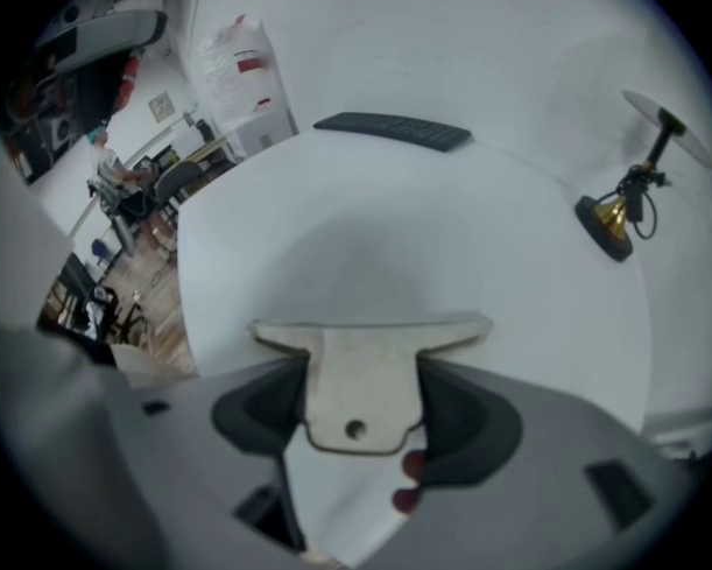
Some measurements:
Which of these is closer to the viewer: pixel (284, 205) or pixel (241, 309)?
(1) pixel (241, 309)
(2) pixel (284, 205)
1

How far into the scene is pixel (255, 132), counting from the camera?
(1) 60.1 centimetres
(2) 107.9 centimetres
1

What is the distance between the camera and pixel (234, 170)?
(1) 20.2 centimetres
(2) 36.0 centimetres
2

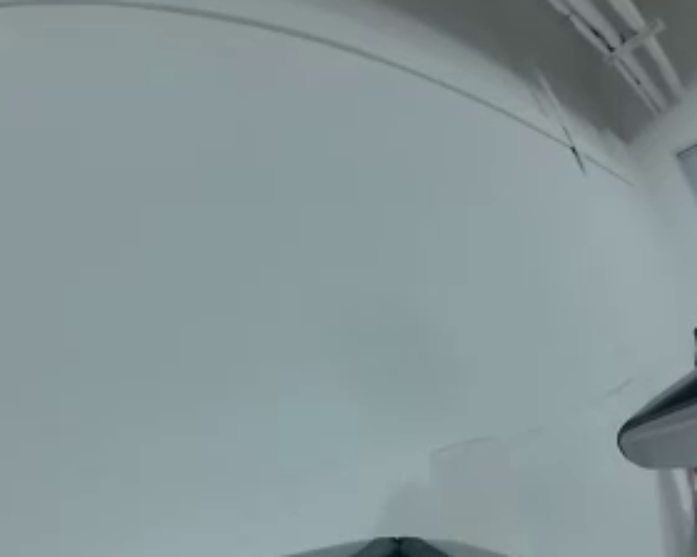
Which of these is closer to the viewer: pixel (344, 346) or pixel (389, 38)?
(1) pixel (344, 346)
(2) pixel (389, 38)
1

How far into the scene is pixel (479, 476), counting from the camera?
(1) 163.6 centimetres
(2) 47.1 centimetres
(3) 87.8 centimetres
2

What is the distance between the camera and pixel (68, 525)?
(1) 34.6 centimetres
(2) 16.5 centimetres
1

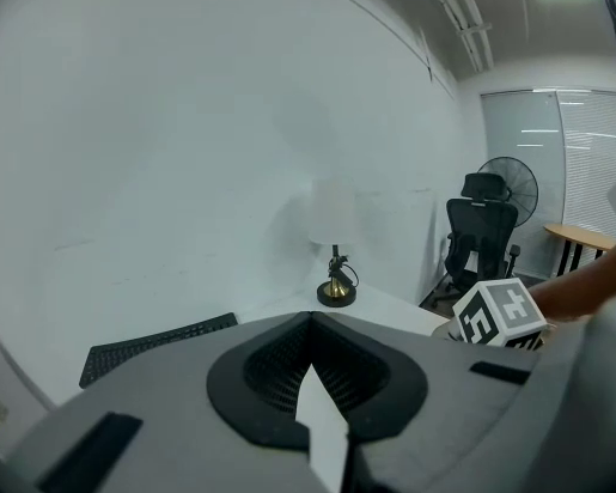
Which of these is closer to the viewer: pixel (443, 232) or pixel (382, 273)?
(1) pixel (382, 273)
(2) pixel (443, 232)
1

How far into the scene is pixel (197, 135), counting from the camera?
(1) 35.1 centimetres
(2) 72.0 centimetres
1

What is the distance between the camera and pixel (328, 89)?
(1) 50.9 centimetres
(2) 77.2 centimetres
1

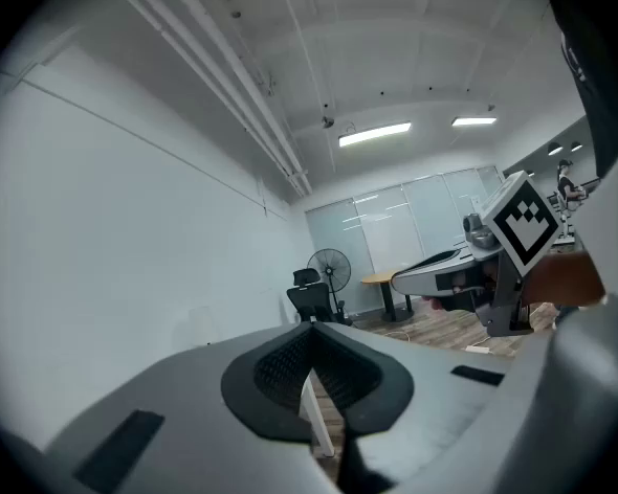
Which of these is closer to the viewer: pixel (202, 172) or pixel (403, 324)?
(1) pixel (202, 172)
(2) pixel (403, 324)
1

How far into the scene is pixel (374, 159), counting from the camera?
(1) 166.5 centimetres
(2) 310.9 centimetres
2

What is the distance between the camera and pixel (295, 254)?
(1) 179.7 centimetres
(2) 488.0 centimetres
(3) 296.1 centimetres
3

